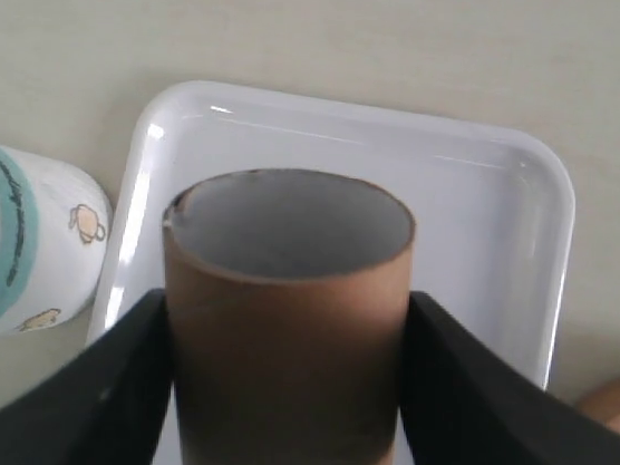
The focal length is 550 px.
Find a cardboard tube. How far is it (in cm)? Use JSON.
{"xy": [286, 377], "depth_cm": 8.5}
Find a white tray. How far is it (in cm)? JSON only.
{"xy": [488, 195], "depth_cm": 23.5}
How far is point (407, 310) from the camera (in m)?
0.105
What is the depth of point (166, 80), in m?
0.279
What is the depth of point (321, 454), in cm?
9.2
